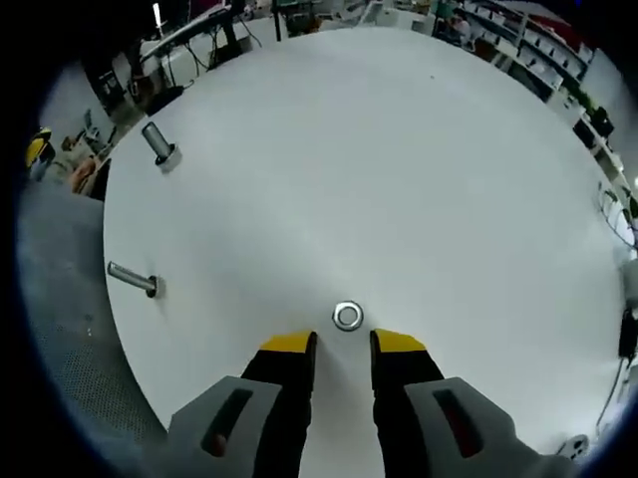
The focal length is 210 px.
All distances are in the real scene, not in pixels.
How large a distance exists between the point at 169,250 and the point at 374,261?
7.09 inches

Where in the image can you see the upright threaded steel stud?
(159, 143)

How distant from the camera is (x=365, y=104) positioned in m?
0.227

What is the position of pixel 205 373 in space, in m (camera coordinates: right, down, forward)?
(-0.094, 0.100, 0.111)

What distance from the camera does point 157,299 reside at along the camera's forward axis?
13.3 cm

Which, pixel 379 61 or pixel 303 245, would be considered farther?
pixel 379 61

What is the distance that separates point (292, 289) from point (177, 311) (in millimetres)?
102

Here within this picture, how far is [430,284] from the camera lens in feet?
0.448

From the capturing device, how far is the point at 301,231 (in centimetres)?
15.6

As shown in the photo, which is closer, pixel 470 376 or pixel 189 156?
pixel 470 376

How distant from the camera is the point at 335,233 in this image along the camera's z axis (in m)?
0.154

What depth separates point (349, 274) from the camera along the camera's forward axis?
142 millimetres

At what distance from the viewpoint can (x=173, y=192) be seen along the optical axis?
0.592ft

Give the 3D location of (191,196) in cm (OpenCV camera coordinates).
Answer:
(-14.3, -4.3, 17.6)

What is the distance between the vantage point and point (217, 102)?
10.26 inches

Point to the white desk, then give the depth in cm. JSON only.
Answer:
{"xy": [419, 149], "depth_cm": 19.1}

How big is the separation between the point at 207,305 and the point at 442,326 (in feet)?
0.560

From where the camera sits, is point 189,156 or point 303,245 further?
point 189,156

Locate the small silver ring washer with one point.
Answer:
(347, 317)

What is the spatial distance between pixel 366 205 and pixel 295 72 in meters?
0.314
